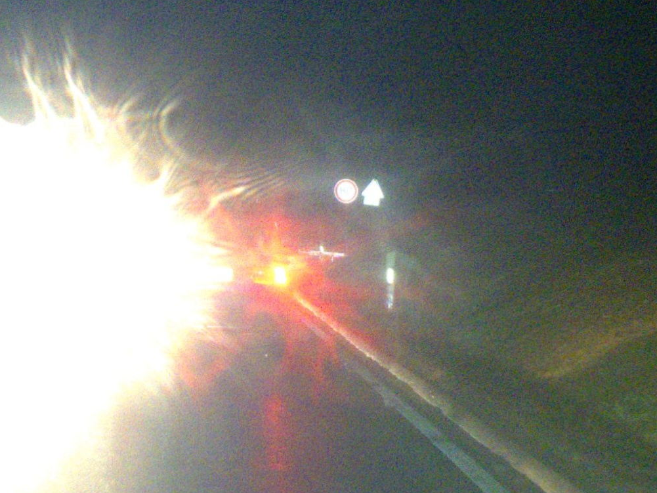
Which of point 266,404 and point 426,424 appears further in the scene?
point 266,404

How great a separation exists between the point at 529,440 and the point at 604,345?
6984mm

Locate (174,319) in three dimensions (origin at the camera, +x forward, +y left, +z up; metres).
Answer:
(22.53, 1.55, -0.73)

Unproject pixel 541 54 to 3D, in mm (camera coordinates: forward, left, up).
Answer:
(46302, -4370, 3909)

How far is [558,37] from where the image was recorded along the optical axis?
39561mm

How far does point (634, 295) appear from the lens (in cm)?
2452

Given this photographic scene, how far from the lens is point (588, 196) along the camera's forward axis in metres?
40.3

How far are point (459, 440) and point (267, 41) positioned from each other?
4108cm

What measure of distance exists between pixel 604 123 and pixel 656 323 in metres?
17.3

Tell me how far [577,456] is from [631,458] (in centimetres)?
33

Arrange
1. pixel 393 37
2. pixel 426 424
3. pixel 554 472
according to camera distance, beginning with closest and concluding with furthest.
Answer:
pixel 554 472, pixel 426 424, pixel 393 37

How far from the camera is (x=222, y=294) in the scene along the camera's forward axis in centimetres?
2250

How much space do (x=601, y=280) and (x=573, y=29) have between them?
1227 centimetres

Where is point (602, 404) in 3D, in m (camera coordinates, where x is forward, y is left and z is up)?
(18.33, -2.23, -1.28)

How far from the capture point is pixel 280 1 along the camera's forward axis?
2221 inches

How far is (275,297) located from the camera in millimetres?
22620

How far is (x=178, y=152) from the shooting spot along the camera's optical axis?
22507 mm

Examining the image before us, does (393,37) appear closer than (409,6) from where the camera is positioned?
No

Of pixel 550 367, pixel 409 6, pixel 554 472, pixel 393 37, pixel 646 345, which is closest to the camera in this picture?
pixel 554 472

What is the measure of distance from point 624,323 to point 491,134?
113 ft

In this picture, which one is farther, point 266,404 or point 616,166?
point 616,166

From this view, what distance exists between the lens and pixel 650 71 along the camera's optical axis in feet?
119

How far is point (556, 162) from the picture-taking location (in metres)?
45.4
